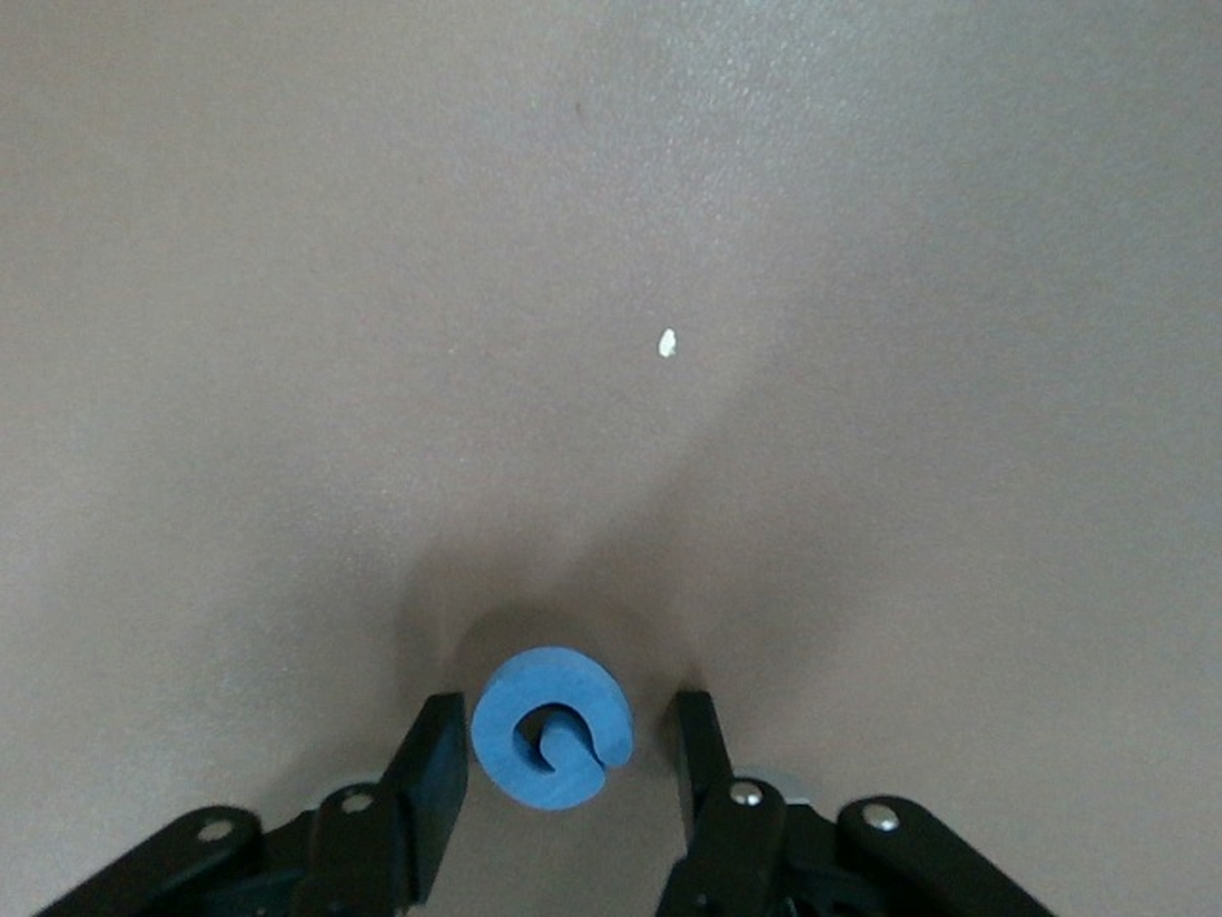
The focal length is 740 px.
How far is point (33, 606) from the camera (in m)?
0.160
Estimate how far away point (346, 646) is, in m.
0.159
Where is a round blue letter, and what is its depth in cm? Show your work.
Location: (503, 738)
Edges: (495, 783), (607, 671)
Span in pixels = √((607 − 495)² + (783 − 671)²) = 158 px
Physical span ≈ 3.3 cm
Depth = focal length × physical span / span in pixels = 740 × 3.3 / 158 = 15.5 cm
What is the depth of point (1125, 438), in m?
0.146
